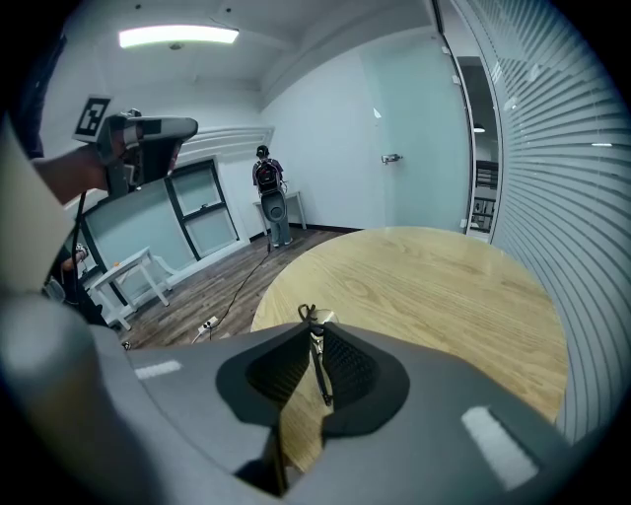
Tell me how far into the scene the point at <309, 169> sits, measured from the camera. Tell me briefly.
Depth: 215 centimetres.

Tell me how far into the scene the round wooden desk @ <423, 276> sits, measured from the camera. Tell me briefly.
Depth: 25 centimetres.

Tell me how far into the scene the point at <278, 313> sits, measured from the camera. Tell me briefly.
Depth: 25 centimetres.

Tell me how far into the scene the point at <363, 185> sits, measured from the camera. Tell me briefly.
Depth: 172 centimetres.

